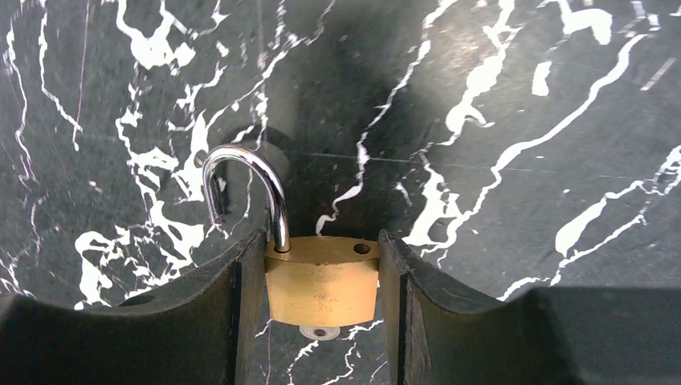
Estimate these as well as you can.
Answer: to be horizontally centred in the photo, the steel shackle at [226, 152] moves right.
Vertical direction of the small brass padlock at [320, 268] from the steel shackle at [226, 152] in the frame: down
